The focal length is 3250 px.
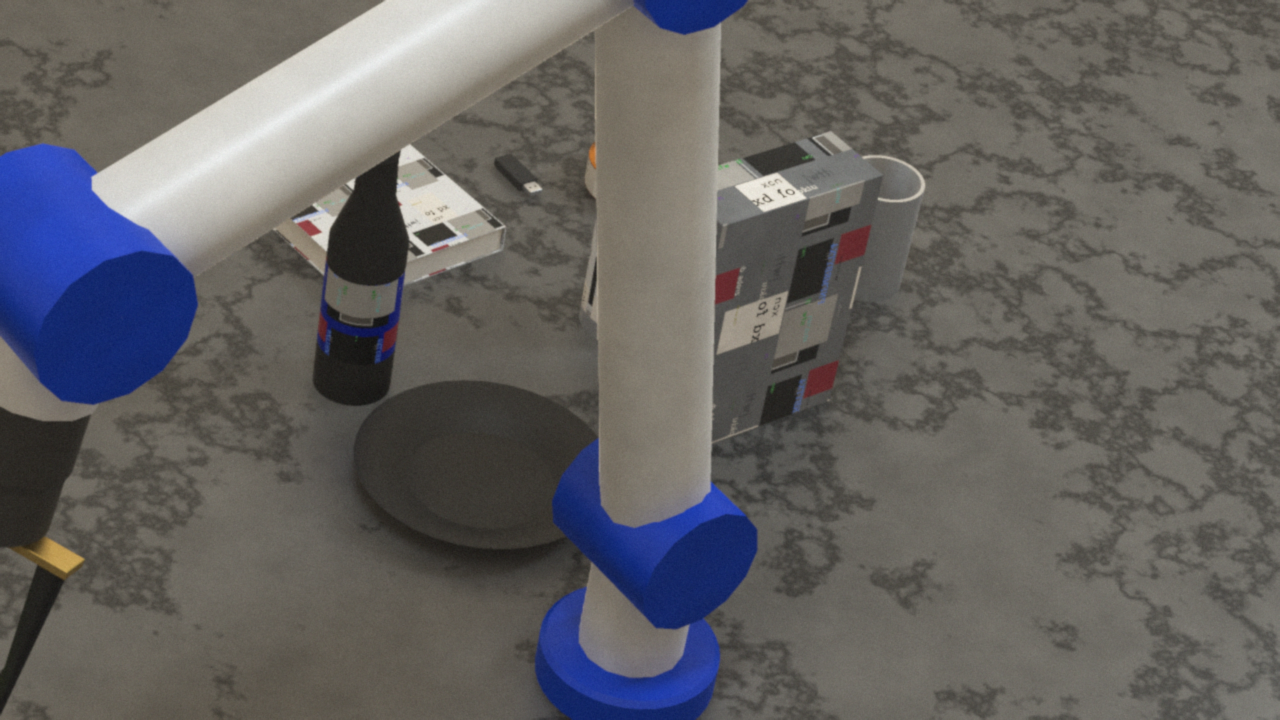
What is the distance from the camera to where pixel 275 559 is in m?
2.327

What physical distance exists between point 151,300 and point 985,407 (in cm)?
104.5

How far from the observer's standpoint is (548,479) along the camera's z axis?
2436mm

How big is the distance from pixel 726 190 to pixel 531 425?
0.795ft

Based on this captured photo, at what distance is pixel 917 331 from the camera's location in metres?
2.662

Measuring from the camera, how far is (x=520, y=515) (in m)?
2.399

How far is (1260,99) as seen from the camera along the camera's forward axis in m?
3.033

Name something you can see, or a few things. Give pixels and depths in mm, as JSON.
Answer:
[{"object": "plug", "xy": [517, 174], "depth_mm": 2736}, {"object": "box", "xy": [786, 276], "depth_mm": 2437}]

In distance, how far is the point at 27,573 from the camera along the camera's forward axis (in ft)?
7.468

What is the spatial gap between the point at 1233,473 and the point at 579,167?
2.011 feet

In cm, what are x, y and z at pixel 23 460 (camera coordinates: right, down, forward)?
(-33.0, 5.4, 174.2)

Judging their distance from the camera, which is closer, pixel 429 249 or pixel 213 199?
pixel 213 199

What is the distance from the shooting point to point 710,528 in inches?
84.48

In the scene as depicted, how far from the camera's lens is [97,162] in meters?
2.674

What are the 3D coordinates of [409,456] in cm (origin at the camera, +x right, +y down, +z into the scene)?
(-17.2, 7.2, 243.2)

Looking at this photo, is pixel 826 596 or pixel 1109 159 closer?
pixel 826 596

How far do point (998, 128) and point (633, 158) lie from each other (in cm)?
105.3

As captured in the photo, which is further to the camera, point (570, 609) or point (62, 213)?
point (570, 609)
